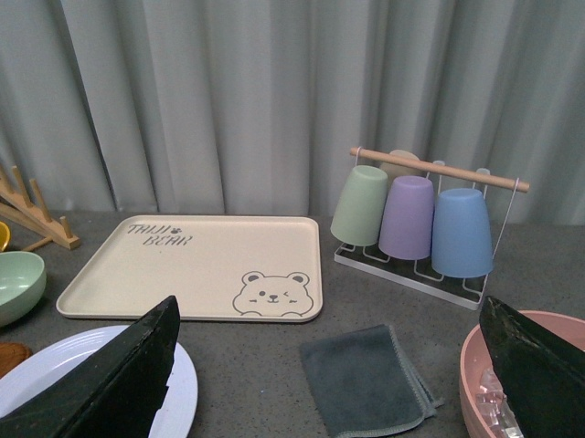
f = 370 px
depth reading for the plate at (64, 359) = 16 in
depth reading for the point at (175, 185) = 28 in
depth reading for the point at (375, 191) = 21 in
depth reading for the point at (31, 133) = 27 in
